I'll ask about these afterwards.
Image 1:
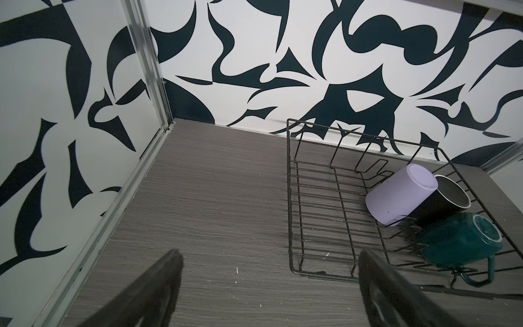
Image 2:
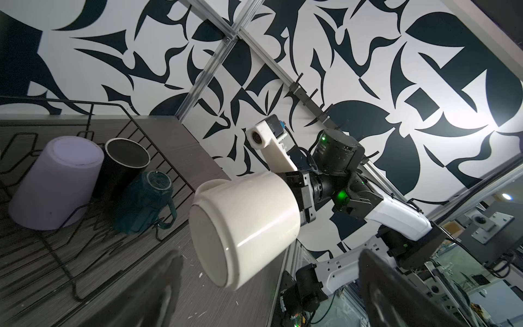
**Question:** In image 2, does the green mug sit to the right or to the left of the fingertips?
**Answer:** left

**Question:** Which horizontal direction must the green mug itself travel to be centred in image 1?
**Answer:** left

